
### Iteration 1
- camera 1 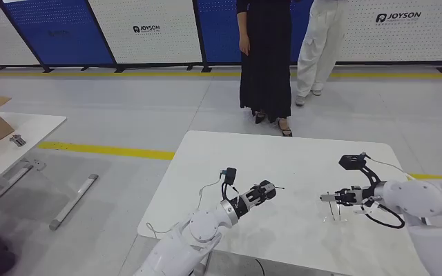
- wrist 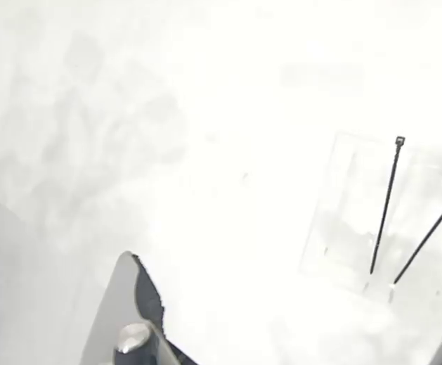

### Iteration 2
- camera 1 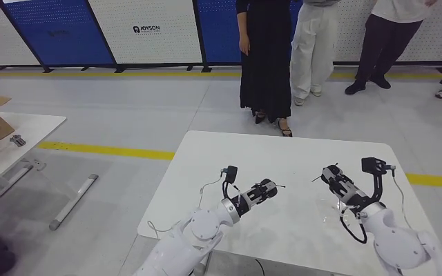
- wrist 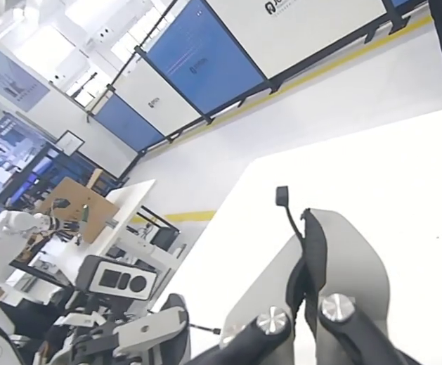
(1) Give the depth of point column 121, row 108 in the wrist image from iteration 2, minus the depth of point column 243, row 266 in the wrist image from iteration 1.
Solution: 4592 mm
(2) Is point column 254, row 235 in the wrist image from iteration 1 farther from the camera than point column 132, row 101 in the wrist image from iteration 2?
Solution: no
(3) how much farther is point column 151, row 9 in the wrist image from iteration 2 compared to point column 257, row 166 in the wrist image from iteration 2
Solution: about 4404 mm
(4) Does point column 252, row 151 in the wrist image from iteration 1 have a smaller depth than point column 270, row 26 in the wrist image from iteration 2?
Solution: yes
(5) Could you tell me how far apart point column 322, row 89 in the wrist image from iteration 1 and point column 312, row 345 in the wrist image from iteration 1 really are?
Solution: about 196 mm
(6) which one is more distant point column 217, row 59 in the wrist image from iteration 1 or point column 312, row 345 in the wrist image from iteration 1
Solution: point column 217, row 59 in the wrist image from iteration 1
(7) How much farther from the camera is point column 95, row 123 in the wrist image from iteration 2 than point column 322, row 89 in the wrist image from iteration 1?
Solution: 5169 mm
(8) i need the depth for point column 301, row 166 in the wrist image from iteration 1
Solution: about 240 mm
